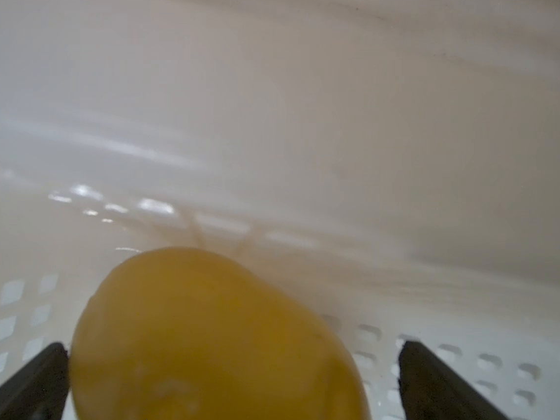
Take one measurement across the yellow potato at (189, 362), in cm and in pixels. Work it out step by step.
Physical span ≈ 7.7 cm
Opposite edges: (70, 362), (353, 362)
Apparent span = 353 - 70 = 283 px
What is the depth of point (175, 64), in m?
0.14
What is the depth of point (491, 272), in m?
0.13
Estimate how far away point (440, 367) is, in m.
0.08
